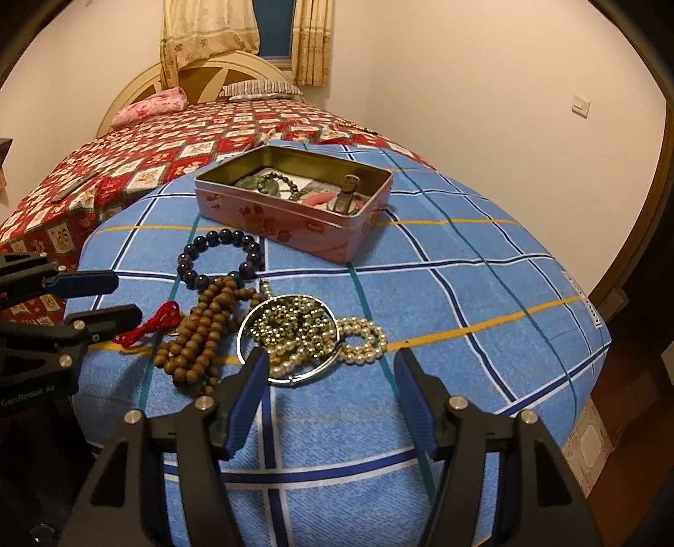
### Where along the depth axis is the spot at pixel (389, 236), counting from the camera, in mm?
roughly 265 millimeters

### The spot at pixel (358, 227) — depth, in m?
roughly 0.211 meters

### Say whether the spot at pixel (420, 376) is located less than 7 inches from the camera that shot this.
yes

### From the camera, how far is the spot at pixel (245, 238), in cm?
roughly 22.9 centimeters

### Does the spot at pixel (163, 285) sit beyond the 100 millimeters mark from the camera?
yes

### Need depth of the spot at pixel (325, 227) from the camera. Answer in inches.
roughly 8.2 inches

